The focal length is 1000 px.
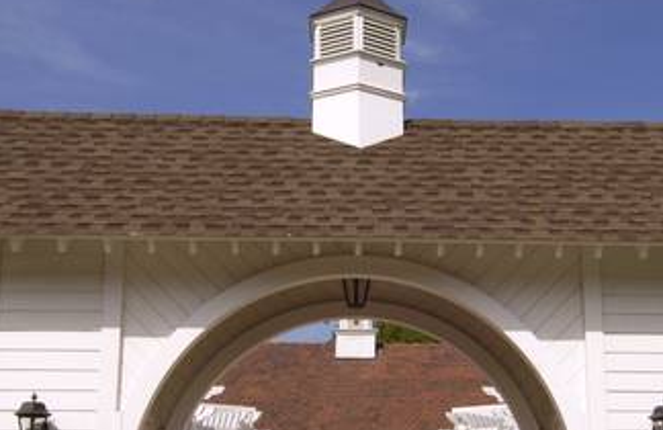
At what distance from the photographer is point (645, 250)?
30.5ft

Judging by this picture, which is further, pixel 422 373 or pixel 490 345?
pixel 422 373

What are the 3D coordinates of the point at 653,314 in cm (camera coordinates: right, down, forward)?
(308, 95, 943)

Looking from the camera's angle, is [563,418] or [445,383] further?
[445,383]

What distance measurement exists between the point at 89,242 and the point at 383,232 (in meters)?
2.77

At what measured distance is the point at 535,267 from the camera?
959 centimetres

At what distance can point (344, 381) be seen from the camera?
29.4 meters

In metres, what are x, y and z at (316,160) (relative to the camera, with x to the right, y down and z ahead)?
(-0.16, -0.56, 10.63)

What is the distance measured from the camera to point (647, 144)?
1097 cm

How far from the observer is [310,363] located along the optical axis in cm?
3044

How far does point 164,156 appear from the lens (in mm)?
10514

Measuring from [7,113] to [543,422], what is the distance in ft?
22.6

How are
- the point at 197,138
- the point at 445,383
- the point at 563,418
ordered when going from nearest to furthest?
1. the point at 563,418
2. the point at 197,138
3. the point at 445,383

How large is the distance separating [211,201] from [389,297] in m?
2.54

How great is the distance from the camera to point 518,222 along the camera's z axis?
30.6 feet

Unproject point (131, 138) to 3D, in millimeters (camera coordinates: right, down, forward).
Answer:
(-2142, -816, 10905)

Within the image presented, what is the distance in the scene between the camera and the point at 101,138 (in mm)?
10850

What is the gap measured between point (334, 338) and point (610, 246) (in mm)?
22419

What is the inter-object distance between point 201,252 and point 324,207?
1.25 meters

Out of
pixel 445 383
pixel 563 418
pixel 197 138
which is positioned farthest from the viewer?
pixel 445 383

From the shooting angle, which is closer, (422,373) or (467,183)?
(467,183)

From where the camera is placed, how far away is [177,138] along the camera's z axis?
431 inches

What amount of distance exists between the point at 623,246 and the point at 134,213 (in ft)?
14.9
